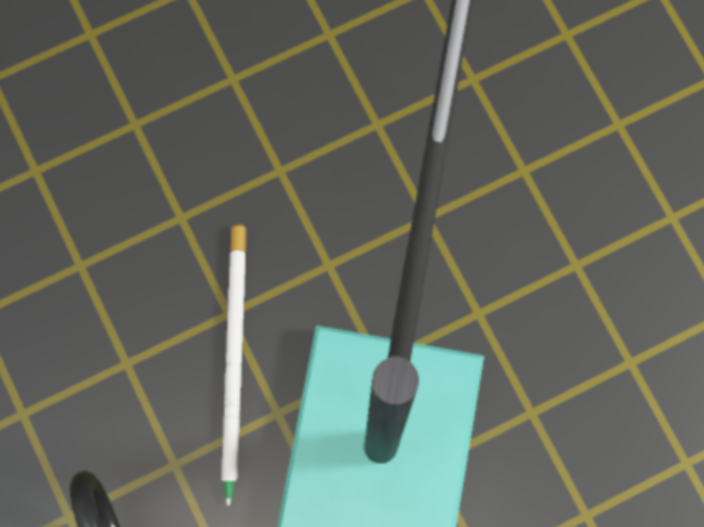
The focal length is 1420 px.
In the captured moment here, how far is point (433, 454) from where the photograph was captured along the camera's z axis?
0.661m

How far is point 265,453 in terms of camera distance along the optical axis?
2.218ft

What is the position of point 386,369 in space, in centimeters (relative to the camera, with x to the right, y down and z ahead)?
(1.2, 3.6, 47.4)

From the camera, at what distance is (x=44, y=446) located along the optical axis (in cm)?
67.6

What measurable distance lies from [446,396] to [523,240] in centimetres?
9.1

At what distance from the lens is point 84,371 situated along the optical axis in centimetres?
68.5

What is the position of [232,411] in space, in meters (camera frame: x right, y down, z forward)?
(-0.057, 0.071, 0.674)

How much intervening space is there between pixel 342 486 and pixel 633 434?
5.63 inches

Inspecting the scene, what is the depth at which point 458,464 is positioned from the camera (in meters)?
0.660

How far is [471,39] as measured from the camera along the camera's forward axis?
2.387 feet

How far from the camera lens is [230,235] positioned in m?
0.702

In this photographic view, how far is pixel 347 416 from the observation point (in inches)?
26.20

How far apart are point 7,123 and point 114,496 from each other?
0.196 m

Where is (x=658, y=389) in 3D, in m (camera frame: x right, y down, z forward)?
(0.148, 0.061, 0.684)

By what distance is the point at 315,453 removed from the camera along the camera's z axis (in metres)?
0.661
